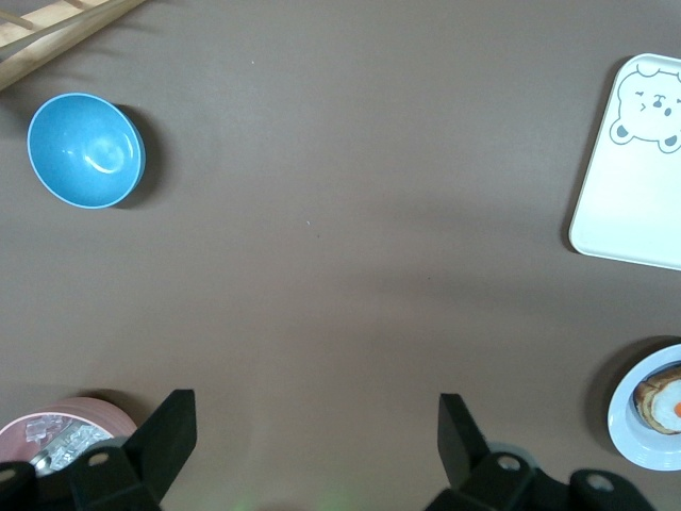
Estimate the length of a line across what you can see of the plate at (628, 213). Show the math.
Real span ≈ 26.5 cm
Edge pixels: (625, 64), (625, 260)
Span in the image = 260 - 64 = 196 px
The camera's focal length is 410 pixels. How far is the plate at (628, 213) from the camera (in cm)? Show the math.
Distance from the camera = focal length × real span / span in the image = 410 × 26.5 / 196 = 55.4 cm
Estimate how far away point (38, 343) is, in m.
0.605
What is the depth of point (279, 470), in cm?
66.7
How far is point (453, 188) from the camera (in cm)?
56.9
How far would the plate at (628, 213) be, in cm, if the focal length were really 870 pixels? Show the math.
Distance from the camera = focal length × real span / span in the image = 870 × 26.5 / 196 = 117.6 cm
